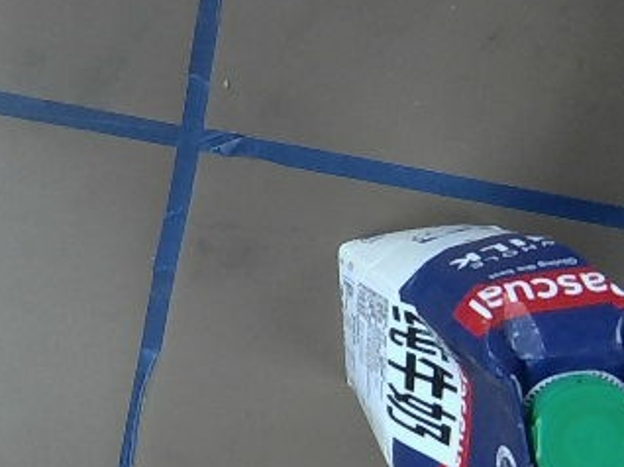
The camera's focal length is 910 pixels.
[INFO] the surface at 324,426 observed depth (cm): 44.2
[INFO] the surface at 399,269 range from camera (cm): 34.1
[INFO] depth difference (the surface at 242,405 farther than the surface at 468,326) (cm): 16.9
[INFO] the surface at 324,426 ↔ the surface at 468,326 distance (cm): 19.2
